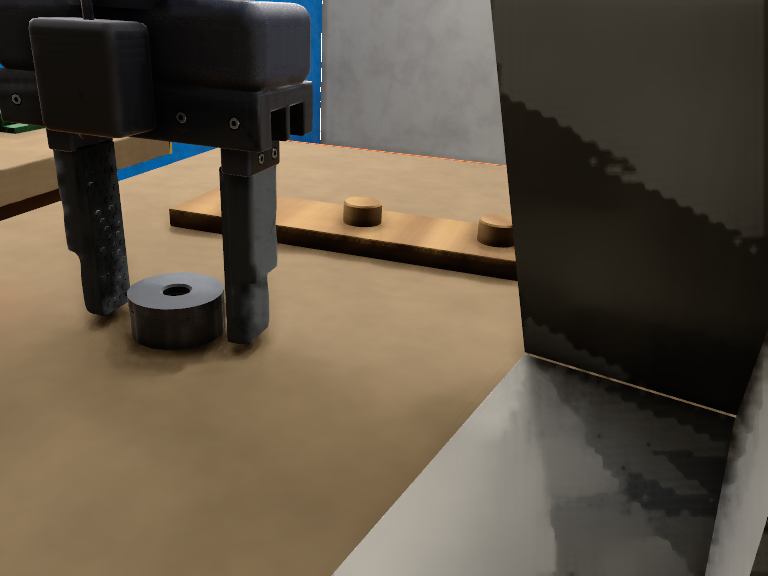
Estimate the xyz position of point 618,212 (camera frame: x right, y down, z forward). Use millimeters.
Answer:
(71, -23, 200)

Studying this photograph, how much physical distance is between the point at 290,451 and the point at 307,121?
4.98 inches

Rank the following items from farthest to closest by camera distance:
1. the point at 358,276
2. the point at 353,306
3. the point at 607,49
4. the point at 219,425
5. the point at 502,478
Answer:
the point at 358,276 → the point at 353,306 → the point at 219,425 → the point at 502,478 → the point at 607,49

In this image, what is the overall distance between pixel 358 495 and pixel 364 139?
451.9cm

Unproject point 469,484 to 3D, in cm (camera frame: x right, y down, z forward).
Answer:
(2.6, 6.1, 20.5)

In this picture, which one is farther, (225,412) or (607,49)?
(225,412)

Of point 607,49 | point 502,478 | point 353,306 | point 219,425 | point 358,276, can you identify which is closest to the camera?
point 607,49

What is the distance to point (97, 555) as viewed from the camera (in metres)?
0.176

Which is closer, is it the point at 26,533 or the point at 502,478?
the point at 26,533

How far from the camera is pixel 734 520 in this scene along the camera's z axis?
5.44 inches

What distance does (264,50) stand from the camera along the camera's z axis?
21.8cm

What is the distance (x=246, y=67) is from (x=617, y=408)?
0.591ft

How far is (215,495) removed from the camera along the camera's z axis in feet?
0.654

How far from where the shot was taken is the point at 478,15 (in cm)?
407.8

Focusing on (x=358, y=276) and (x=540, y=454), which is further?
(x=358, y=276)

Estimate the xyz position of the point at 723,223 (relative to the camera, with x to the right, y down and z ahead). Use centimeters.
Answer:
(9.5, -1.8, 18.5)

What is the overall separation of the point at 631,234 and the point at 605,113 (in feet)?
0.146

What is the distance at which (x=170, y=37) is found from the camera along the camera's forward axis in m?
0.221

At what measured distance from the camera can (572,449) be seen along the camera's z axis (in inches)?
8.83

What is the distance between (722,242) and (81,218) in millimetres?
241

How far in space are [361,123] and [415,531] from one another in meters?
4.529

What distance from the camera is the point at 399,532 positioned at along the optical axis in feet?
0.607

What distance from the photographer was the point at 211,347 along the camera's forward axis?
0.927 feet
